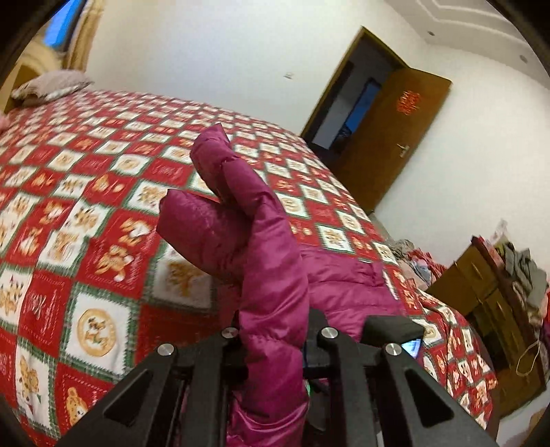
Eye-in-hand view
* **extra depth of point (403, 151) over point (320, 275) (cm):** 154.6
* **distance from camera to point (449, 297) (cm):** 91.7
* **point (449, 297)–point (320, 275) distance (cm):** 119.7
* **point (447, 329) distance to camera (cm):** 35.3
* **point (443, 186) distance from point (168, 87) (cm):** 272.1
